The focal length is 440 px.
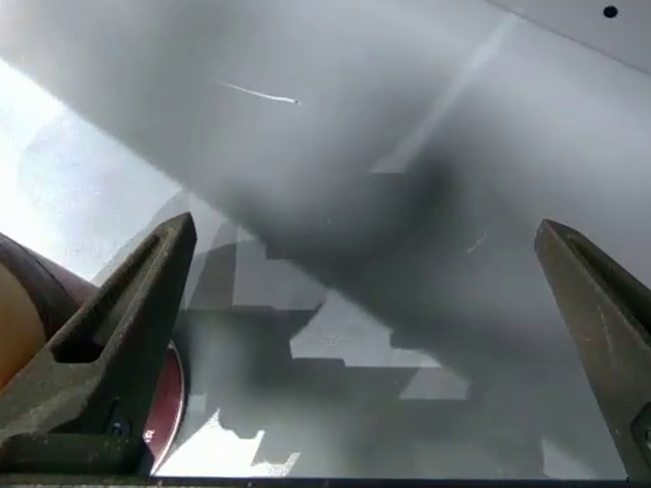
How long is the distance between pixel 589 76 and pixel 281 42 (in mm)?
151

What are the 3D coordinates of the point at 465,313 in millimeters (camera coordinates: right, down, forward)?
(55, 28, 173)

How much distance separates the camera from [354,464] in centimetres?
15.5

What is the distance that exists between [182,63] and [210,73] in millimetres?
16

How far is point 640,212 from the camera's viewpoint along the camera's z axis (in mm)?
185

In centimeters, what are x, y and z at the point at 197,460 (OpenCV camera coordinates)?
(-4.7, 7.9, 16.1)

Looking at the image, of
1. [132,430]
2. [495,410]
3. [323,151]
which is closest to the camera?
[132,430]

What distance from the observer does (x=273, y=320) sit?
0.177m

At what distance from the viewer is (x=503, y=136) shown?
202 mm

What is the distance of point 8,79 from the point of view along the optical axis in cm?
22.3

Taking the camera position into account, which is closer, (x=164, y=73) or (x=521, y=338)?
(x=521, y=338)

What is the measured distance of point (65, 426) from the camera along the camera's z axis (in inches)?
2.49

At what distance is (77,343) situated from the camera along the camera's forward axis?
0.256 ft

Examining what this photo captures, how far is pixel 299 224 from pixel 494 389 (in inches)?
4.02

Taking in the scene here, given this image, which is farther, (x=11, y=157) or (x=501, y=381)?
(x=11, y=157)

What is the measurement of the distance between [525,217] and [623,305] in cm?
10.9

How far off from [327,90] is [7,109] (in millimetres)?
157

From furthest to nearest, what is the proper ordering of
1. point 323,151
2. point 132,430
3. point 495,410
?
1. point 323,151
2. point 495,410
3. point 132,430

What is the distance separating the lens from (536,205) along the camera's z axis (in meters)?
0.189

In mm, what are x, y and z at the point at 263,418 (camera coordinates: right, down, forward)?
(-23, 64, 163)

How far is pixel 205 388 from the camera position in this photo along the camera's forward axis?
0.552 feet

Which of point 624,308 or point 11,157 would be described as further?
point 11,157

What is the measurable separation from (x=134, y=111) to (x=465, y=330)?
18.0 centimetres
